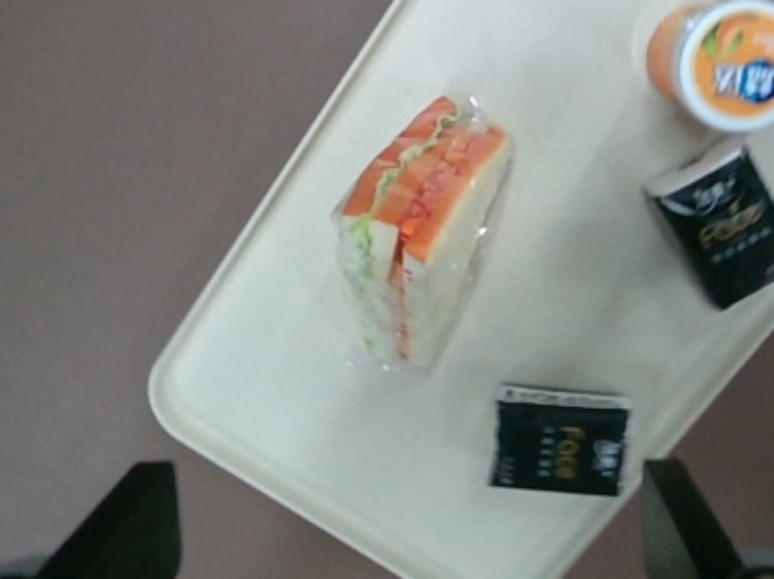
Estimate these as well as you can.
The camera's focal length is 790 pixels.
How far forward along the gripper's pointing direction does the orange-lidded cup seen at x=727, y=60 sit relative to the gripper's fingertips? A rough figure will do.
The orange-lidded cup seen at x=727, y=60: 7 inches.
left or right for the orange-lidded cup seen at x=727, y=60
Confirmed: right.
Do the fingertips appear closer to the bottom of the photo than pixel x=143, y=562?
No.
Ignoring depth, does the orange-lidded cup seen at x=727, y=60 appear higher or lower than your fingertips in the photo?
In the photo, the orange-lidded cup seen at x=727, y=60 appears higher than the fingertips.
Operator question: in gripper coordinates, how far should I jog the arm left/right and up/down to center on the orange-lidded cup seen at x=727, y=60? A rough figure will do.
Shift 5 inches to the right and 3 inches up.
